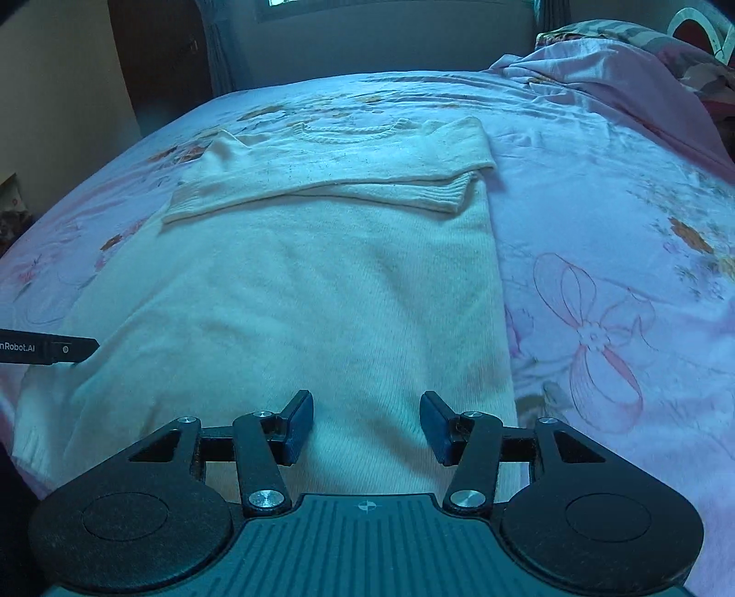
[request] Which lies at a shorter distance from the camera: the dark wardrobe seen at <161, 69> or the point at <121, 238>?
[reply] the point at <121, 238>
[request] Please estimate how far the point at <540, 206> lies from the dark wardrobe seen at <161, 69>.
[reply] 276.5 centimetres
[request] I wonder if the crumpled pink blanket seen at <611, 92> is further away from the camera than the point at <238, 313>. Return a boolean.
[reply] true
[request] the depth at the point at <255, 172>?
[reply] 36.2 centimetres
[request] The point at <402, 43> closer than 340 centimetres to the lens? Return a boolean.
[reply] true
